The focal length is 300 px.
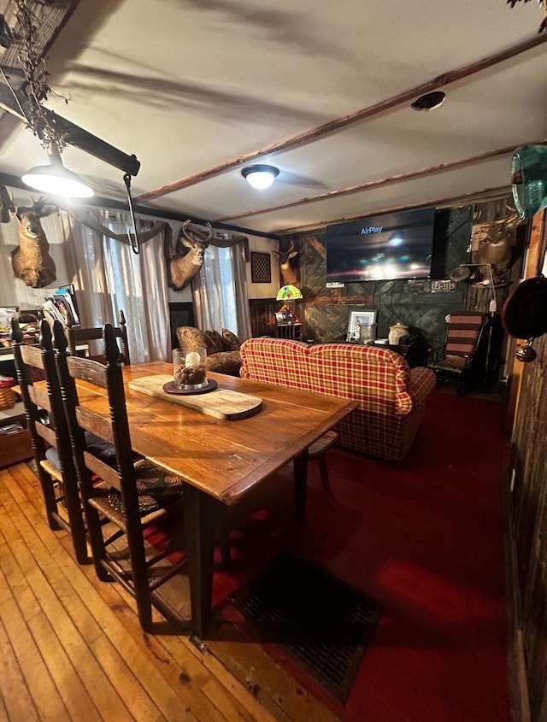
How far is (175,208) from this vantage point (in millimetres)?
4062

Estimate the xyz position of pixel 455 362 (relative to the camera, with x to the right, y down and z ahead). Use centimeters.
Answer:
(240, 2, 396)

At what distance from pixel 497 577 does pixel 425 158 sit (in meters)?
3.24

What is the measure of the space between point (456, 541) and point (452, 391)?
2883 millimetres

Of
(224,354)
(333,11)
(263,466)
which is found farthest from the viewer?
(224,354)

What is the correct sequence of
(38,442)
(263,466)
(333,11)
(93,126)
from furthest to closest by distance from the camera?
(93,126) → (38,442) → (333,11) → (263,466)

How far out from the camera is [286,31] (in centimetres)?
140

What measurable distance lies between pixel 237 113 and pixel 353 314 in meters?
3.86

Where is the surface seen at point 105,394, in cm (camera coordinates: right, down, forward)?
(-99, 20, 178)

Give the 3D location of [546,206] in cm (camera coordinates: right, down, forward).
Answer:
(107, -61, 118)

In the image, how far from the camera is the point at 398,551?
1604mm

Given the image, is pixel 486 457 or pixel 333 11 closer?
pixel 333 11

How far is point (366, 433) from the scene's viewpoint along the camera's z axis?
7.79ft

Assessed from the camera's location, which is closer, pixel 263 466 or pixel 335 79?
pixel 263 466

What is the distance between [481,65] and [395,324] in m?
3.66

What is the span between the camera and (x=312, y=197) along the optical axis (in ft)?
12.4

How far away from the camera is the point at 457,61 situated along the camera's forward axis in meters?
1.60

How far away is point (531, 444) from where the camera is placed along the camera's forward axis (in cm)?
139

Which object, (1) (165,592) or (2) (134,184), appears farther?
(2) (134,184)

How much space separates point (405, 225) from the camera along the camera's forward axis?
4.44 metres

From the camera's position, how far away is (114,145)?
7.91 feet

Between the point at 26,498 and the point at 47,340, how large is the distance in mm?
1587

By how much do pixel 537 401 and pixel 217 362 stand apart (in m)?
3.25
